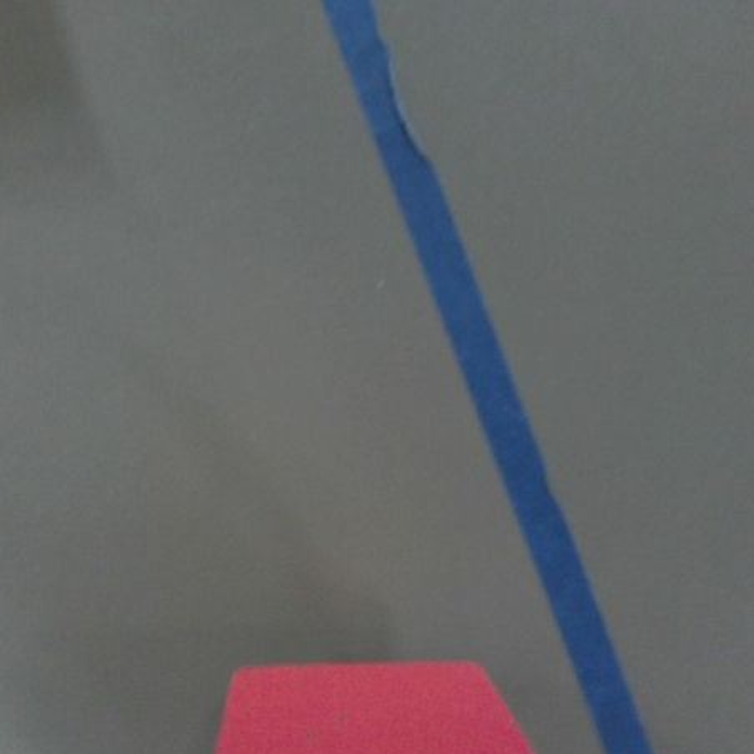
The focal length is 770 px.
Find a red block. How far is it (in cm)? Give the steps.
Pixel: (316, 733)
Edges: (221, 731), (521, 731)
Size in the image = 521 − 221 = 300 px
Actual size ≈ 5.1 cm
Distance from the camera = focal length × actual size / size in the image = 770 × 5.1 / 300 = 13.1 cm
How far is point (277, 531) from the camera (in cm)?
17.7
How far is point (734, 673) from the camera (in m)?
0.180
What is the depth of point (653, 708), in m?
0.180
